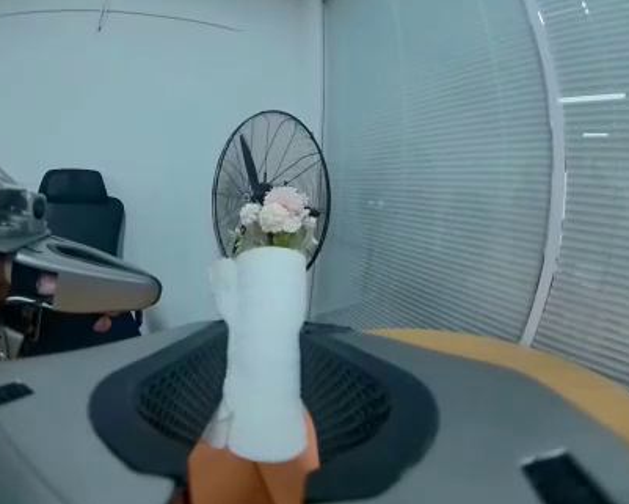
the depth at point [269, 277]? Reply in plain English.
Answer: Roughly 109mm from the viewpoint.
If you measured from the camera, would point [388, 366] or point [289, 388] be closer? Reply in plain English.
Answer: Point [388, 366] is nearer the lens.
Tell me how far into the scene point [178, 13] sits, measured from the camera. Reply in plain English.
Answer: Its depth is about 855mm.
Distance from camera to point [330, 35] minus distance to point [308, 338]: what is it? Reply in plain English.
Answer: I'd say 1029mm.
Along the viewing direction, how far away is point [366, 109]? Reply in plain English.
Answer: Roughly 1050mm from the viewpoint.
